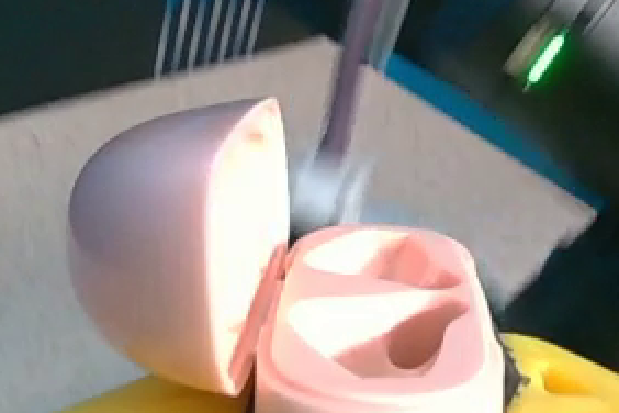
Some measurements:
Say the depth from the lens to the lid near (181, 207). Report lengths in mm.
About 75 millimetres from the camera.

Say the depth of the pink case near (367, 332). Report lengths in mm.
About 79 millimetres from the camera.

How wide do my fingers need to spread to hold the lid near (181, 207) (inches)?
Just about 0.9 inches.

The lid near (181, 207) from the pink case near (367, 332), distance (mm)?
They're about 21 millimetres apart.

